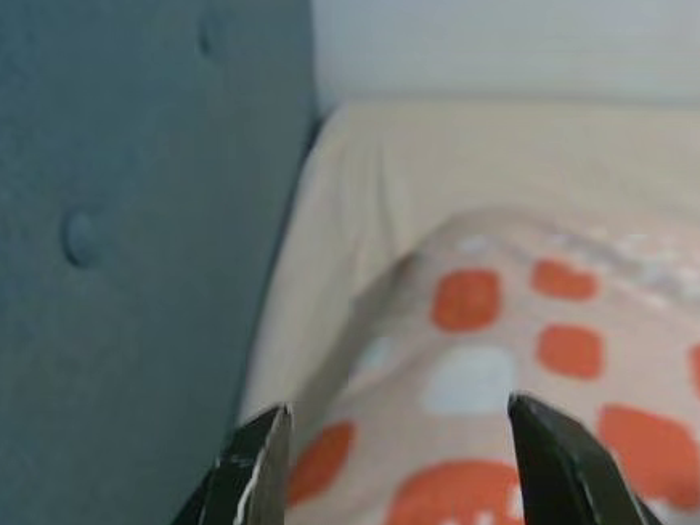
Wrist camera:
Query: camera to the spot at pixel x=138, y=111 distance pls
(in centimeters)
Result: 31.5 cm
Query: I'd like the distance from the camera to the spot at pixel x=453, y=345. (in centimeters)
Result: 36.6 cm
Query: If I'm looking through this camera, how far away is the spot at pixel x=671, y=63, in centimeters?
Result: 87.4 cm
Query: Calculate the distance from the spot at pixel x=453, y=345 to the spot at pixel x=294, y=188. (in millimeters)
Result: 415 mm
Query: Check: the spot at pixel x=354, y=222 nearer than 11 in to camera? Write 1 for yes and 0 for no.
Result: 0
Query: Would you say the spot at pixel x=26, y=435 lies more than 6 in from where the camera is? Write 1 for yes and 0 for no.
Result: 1
